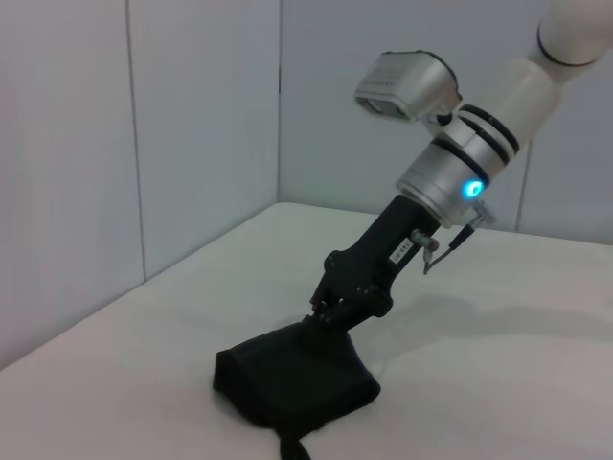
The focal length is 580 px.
closer to camera: the spot at pixel (151, 188) or the spot at pixel (292, 385)?
It's the spot at pixel (292, 385).
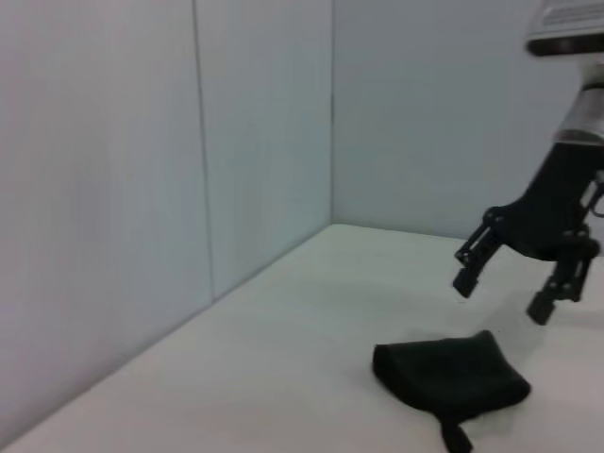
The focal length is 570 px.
closer to camera: the spot at pixel (379, 412) or the spot at pixel (289, 43)?
It's the spot at pixel (379, 412).
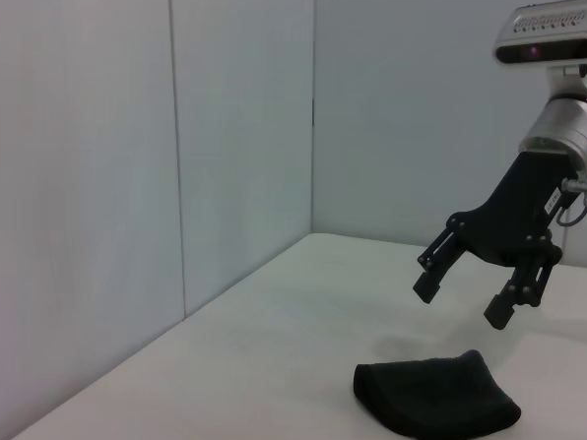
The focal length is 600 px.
closer to camera: the spot at pixel (39, 60) or the spot at pixel (110, 401)?
It's the spot at pixel (39, 60).
